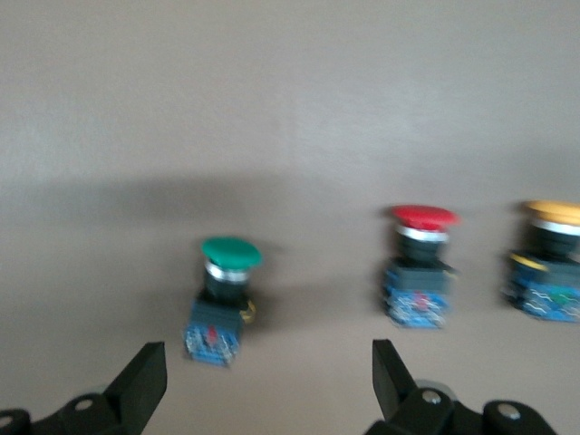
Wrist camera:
Relative to the camera, the green-capped button at pixel [228, 253] sits at a depth of 9 inches.
